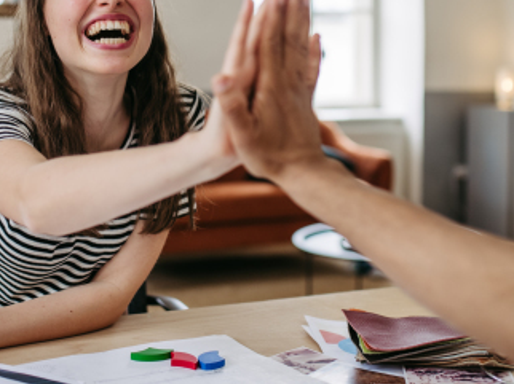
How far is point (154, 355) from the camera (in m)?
1.04
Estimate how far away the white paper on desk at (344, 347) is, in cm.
113.4
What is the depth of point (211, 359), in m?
1.01
